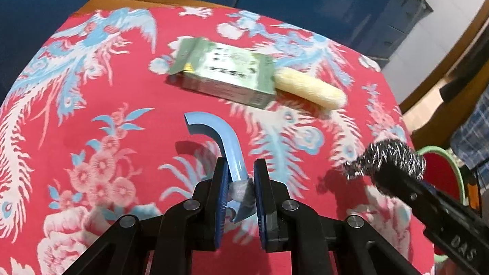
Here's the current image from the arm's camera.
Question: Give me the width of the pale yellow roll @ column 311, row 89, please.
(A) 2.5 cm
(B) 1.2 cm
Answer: A

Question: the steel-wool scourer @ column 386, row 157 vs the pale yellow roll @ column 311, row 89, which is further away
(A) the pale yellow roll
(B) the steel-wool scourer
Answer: A

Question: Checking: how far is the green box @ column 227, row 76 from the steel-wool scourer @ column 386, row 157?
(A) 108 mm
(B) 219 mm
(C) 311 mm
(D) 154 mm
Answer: D

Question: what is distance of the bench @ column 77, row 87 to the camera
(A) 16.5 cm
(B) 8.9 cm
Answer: A

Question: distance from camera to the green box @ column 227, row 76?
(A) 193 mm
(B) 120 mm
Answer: A

